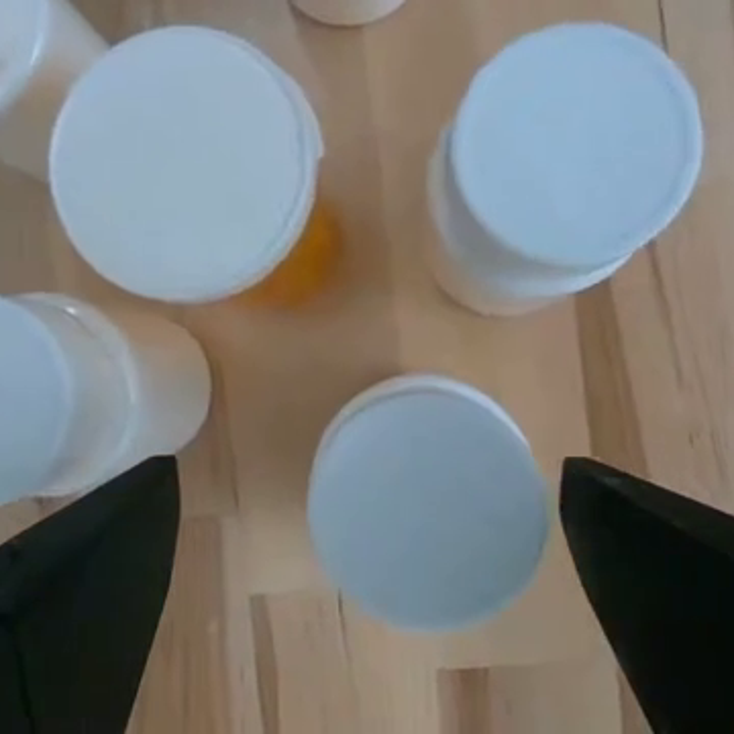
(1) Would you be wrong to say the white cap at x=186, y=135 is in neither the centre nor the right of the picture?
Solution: No
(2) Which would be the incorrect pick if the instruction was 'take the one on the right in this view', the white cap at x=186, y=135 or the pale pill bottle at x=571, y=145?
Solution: The white cap
